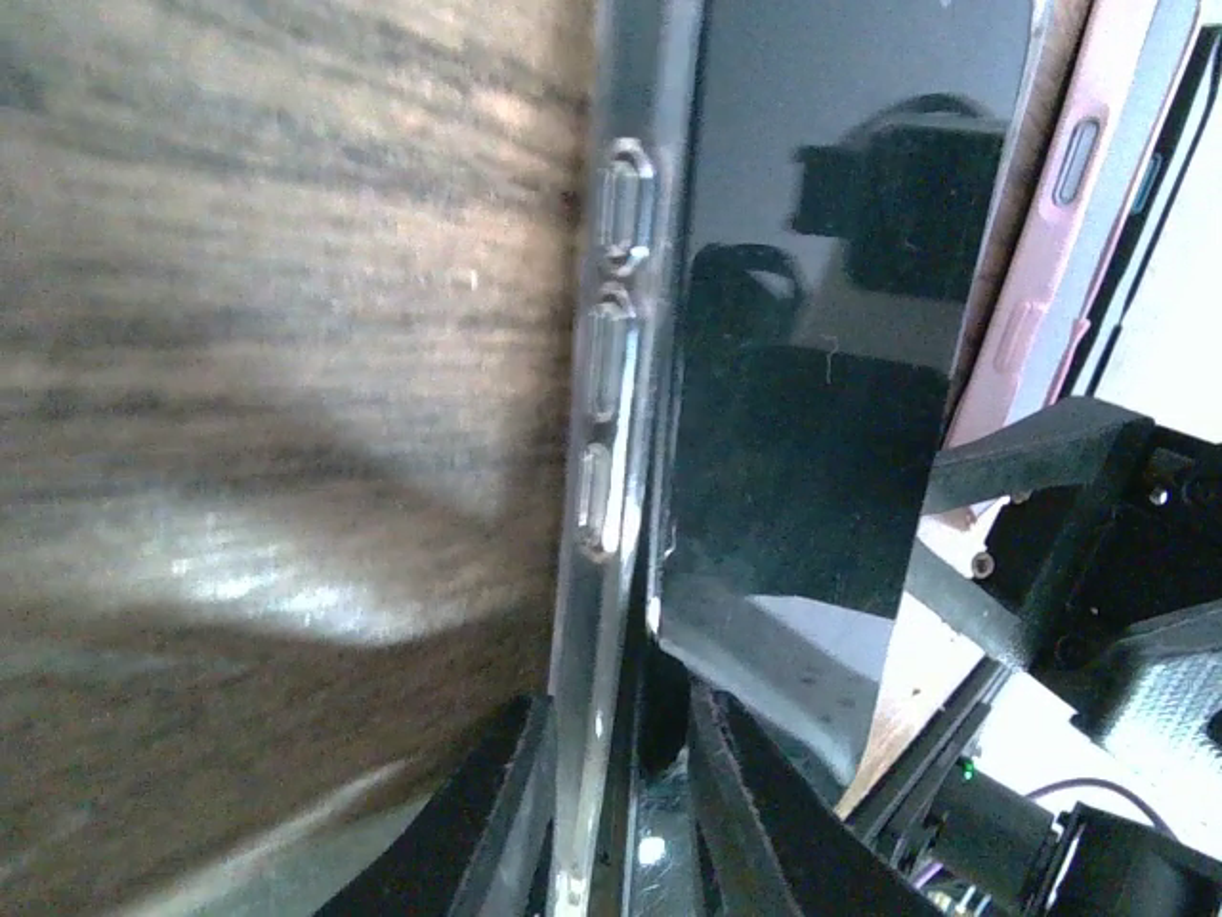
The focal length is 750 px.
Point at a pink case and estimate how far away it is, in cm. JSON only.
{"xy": [1100, 77], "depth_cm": 16.7}
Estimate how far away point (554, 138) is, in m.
0.07
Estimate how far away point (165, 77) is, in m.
0.04
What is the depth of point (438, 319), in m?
0.06
